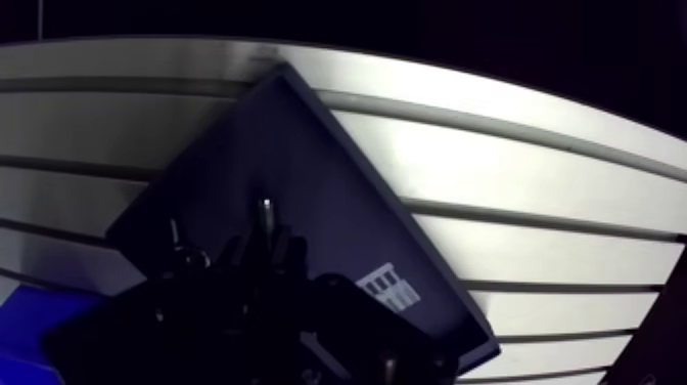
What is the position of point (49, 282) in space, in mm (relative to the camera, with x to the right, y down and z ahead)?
(-217, 59, 230)

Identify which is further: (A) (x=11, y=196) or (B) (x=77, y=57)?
(A) (x=11, y=196)

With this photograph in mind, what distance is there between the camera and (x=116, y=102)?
6.89 inches

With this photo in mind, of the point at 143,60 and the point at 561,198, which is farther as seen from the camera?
the point at 561,198

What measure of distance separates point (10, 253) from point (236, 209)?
20.1cm

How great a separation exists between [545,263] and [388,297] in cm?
10.5

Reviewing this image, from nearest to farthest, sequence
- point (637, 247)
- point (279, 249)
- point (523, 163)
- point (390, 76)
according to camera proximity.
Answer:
point (279, 249), point (390, 76), point (523, 163), point (637, 247)

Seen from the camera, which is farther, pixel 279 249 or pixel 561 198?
pixel 561 198

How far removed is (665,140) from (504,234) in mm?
133

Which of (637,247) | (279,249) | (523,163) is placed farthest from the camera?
(637,247)

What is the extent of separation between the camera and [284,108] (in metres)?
0.176

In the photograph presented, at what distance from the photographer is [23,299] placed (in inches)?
8.48

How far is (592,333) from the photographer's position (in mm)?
270

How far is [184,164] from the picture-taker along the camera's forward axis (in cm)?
18.6

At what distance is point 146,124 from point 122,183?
40 mm

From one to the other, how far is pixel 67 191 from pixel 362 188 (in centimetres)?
17.7

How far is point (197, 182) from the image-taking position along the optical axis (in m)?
0.191

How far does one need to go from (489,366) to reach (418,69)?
8.96 inches

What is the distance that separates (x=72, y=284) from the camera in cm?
23.0

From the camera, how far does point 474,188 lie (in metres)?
0.201

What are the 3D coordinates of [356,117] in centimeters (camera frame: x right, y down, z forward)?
(0.8, -4.1, 18.3)

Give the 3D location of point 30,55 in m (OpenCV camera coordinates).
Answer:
(-0.174, -0.083, 0.158)

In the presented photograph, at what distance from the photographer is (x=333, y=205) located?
199 millimetres
